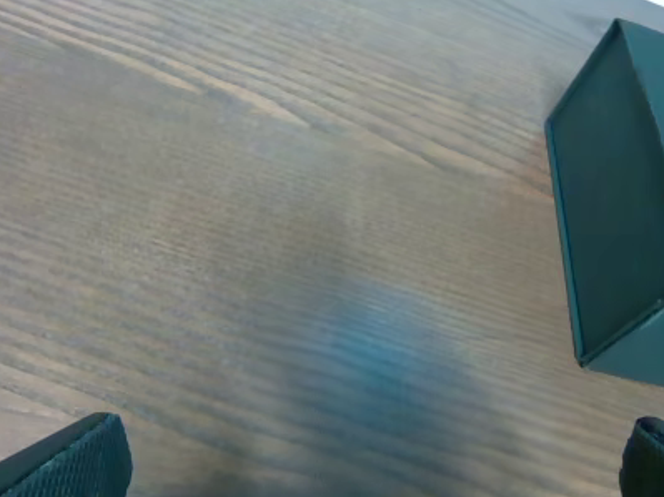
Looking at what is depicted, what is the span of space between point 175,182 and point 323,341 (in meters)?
0.105

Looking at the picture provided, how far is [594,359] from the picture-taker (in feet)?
0.792

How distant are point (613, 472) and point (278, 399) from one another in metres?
0.147

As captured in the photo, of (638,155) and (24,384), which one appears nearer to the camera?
(24,384)

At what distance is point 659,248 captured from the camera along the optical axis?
21.3cm

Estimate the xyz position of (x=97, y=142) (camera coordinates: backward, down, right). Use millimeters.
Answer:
(-267, -51, -112)

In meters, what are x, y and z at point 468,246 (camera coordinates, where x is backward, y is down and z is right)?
(-0.279, -0.001, 0.072)

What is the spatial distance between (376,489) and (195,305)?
10.3 centimetres

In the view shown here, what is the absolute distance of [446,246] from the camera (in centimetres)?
27.6

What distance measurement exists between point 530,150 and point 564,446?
190mm

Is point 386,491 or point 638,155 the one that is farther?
point 638,155

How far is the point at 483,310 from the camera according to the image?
0.257m

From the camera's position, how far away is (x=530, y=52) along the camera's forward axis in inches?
16.25

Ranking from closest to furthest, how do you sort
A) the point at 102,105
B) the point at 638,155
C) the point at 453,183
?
1. the point at 638,155
2. the point at 102,105
3. the point at 453,183

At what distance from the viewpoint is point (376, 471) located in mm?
203

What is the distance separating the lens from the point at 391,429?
0.213 m

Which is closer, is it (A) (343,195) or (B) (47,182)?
(B) (47,182)

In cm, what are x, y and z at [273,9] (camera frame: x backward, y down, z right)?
(-36.6, -16.0, -3.8)

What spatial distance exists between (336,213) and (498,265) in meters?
0.088

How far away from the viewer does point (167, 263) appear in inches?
9.30

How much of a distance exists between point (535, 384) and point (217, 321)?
144 mm

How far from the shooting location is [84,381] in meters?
0.201

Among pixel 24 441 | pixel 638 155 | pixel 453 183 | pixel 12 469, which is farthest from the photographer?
pixel 453 183
